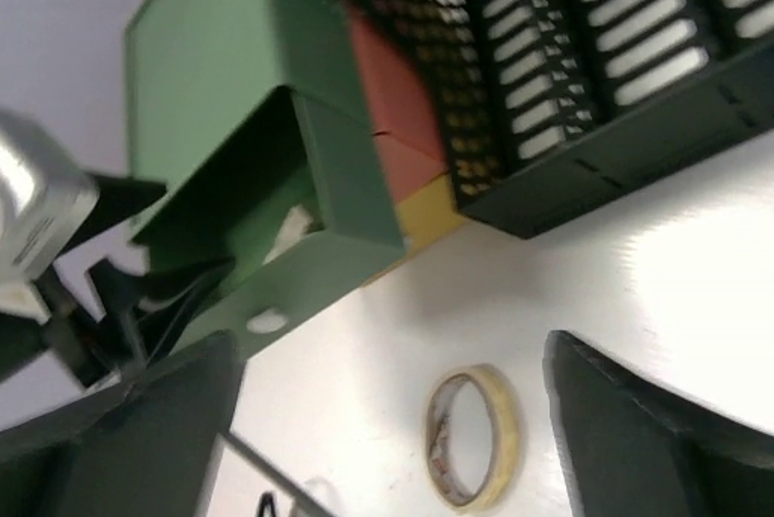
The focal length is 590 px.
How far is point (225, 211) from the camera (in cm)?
45.8
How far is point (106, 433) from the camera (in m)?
0.088
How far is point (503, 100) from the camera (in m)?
0.483
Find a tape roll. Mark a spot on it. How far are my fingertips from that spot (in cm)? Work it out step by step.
Where the fingertips would meet: pixel (388, 343), depth ≈ 14.9 cm
Tape roll: pixel (490, 382), depth ≈ 43.5 cm
Forward = object depth − fingertip depth = 43.5 − 14.9 = 28.6 cm
Right of the fingertips ≈ 6.4 cm
Down from the fingertips ≈ 6.4 cm
Straight-line distance = √(forward² + right² + down²) = √(28.6² + 6.4² + 6.4²) = 30.0 cm
